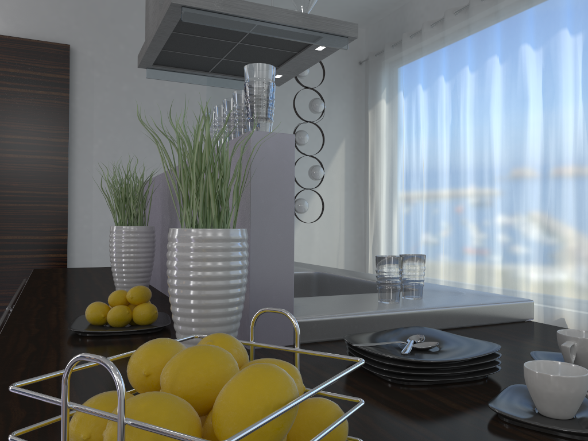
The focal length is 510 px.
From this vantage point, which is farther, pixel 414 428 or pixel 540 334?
pixel 540 334

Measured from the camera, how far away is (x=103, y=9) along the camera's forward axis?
4.12 m

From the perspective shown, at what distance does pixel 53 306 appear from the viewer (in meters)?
1.55

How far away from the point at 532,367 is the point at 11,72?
13.6 ft

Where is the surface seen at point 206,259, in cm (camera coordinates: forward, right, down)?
(87, -15, 7)

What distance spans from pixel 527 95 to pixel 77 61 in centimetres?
357

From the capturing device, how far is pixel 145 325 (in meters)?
1.18

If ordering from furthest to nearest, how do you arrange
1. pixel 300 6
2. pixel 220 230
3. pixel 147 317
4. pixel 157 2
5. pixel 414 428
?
pixel 300 6 → pixel 157 2 → pixel 147 317 → pixel 220 230 → pixel 414 428

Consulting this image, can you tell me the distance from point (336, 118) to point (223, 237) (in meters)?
5.32

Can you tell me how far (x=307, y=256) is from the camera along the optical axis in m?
5.85

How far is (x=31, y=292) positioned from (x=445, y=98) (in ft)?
13.1

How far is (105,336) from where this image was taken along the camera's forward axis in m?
1.15

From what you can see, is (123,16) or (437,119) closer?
(123,16)

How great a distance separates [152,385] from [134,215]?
1.35 metres

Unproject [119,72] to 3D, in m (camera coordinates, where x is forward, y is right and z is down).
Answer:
(4.17, -1.43, -1.21)

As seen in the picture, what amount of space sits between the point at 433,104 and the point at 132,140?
283cm

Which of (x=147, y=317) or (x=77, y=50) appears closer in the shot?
(x=147, y=317)

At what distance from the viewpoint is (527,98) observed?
4015 mm

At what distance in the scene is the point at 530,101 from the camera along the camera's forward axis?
3994mm

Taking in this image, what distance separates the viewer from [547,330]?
4.09 ft

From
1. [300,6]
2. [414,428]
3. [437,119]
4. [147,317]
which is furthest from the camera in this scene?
[437,119]

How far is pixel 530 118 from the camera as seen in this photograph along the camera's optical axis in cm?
397

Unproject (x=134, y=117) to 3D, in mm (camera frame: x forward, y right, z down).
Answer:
(4220, -1321, -854)
